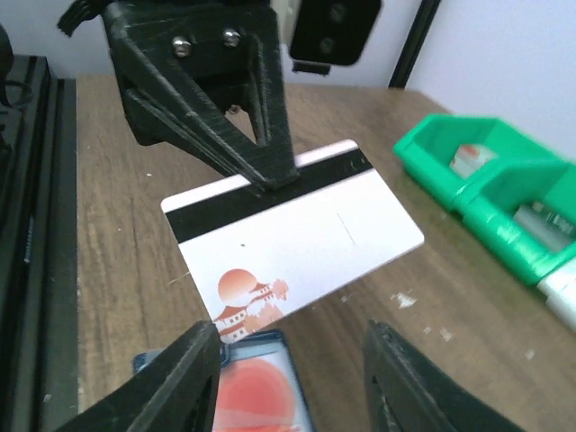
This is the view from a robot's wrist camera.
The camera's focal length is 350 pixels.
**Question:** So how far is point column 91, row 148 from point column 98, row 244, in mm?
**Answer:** It comes to 153 mm.

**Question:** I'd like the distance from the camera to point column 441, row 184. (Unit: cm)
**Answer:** It's about 42.2 cm away.

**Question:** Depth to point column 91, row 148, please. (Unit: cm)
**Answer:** Around 39.3 cm.

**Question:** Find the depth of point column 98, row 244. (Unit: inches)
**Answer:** 11.6 in or so.

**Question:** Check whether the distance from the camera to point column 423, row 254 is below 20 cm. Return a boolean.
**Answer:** False

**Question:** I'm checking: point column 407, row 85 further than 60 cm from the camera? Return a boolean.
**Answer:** True

